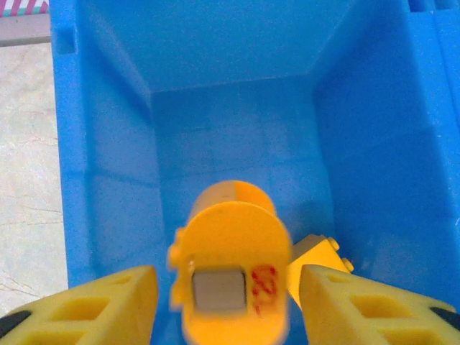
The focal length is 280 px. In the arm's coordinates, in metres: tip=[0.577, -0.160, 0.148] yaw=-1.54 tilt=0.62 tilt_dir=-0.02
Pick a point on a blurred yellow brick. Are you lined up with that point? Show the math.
Blurred yellow brick: at (233, 251)
Going straight down, the gripper lands at: (228, 280)
Gap right in the picture ≈ 0.002 m
Gap up in the picture ≈ 0.010 m
Picture right, in the arm's axes = (cos(yaw), sin(yaw)) = (cos(-1.54), sin(-1.54)) = (0.031, -1.000)
Picture up, in the arm's axes = (-sin(yaw), cos(yaw)) = (1.000, 0.031)
Move = gap right × picture right + gap up × picture up = 0.002 × (0.031, -1.000) + 0.010 × (1.000, 0.031) = (0.010, -0.002) m
Target = tip + move = (0.577, -0.160) + (0.010, -0.002) = (0.587, -0.162) m
Distance to move = √(0.010² + (-0.002)²) = 0.010 m
Lined up (within 0.02 m)? 0.010 < 0.02, so yes
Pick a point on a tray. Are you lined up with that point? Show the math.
Tray: at (107, 144)
Going straight down, the gripper lands at: (228, 280)
Gap right in the picture ≈ -0.052 m
Gap up in the picture ≈ 0.055 m
Picture right, in the arm's axes = (cos(yaw), sin(yaw)) = (cos(-1.54), sin(-1.54)) = (0.031, -1.000)
Picture up, in the arm's axes = (-sin(yaw), cos(yaw)) = (1.000, 0.031)
Move = gap right × picture right + gap up × picture up = -0.052 × (0.031, -1.000) + 0.055 × (1.000, 0.031) = (0.053, 0.054) m
Target = tip + move = (0.577, -0.160) + (0.053, 0.054) = (0.630, -0.106) m
Distance to move = √(0.053² + 0.054²) = 0.076 m
Lined up (within 0.02 m)? 0.076 ≥ 0.02, so no
